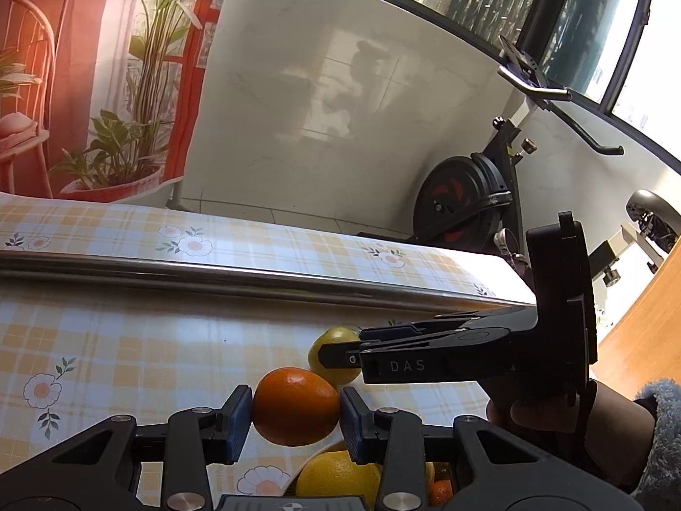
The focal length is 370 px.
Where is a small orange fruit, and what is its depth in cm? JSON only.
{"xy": [296, 405], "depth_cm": 13.1}
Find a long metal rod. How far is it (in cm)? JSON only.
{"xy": [211, 279], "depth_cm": 32.9}
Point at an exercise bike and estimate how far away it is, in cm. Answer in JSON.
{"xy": [467, 205], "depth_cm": 118.6}
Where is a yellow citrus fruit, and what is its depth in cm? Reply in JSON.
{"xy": [323, 339], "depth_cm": 28.9}
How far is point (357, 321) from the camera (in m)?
0.377
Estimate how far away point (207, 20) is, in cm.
77.0
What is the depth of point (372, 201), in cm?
158.8
